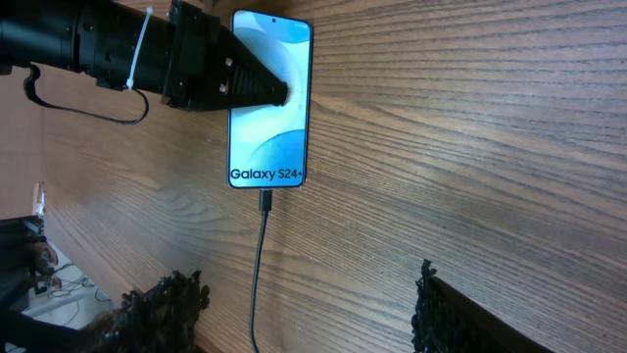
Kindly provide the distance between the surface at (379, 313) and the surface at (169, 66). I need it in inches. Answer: roughly 11 inches
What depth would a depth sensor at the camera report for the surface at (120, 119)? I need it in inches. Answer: roughly 20 inches
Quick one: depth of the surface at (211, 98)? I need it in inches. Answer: roughly 10 inches
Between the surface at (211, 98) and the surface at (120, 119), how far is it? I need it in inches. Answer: roughly 14 inches
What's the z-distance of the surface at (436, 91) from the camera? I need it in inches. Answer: roughly 10 inches
